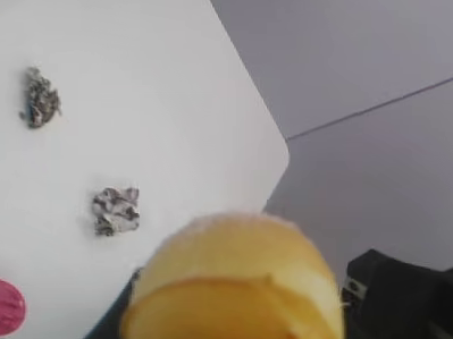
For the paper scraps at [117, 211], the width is 0.04 metres.
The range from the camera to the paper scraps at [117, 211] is 0.49 metres.
